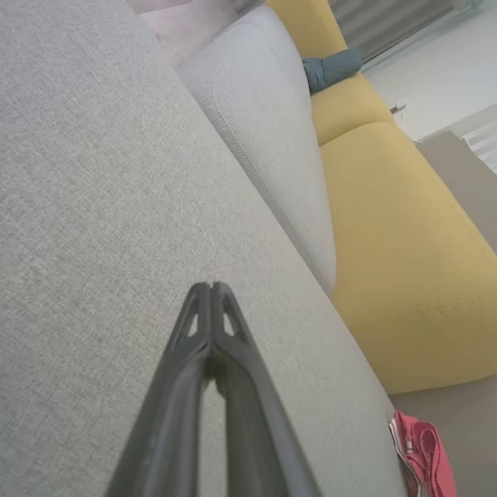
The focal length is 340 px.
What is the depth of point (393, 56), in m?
2.883
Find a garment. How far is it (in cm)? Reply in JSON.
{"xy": [422, 449], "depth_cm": 49.5}
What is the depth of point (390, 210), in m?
0.981
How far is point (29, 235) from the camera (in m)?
0.153
